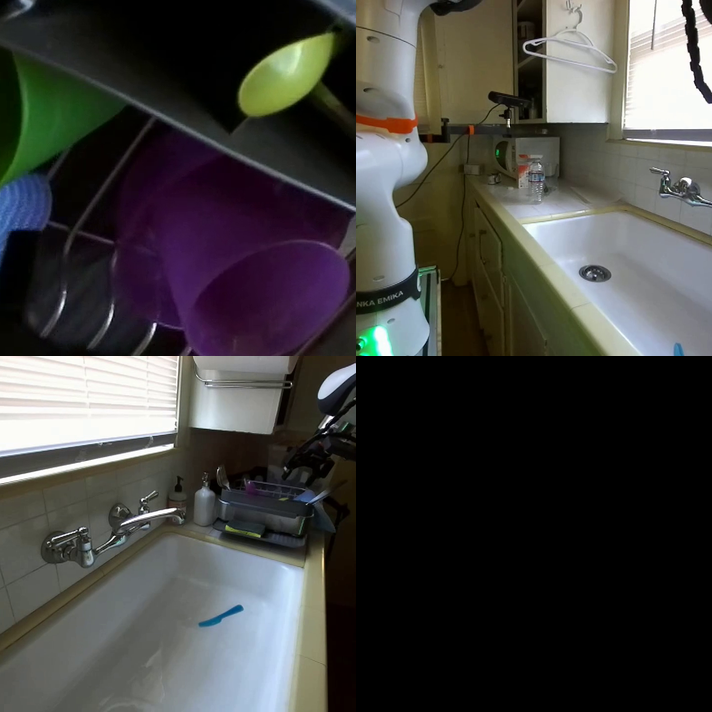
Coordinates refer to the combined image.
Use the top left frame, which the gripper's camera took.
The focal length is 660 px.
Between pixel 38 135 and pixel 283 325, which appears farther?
pixel 283 325

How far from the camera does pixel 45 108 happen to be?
202 mm

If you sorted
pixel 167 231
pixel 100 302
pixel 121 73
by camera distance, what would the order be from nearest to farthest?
pixel 121 73 < pixel 167 231 < pixel 100 302

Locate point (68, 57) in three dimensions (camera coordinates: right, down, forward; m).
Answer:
(-0.030, -0.033, 0.181)

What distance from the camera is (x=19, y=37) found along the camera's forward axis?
16.9 cm

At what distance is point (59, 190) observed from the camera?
334 millimetres

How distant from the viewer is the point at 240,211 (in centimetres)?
29.2

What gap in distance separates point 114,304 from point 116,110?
0.157 meters

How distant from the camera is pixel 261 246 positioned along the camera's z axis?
27.3 centimetres

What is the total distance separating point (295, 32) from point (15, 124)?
8.6cm

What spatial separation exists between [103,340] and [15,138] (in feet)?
0.753

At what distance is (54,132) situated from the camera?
0.700ft

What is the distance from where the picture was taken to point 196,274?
0.283m

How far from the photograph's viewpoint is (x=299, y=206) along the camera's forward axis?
310 millimetres

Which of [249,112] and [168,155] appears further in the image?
[168,155]

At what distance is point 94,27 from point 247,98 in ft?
0.168

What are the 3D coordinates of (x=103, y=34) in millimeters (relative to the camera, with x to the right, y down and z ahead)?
(-23, -44, 204)
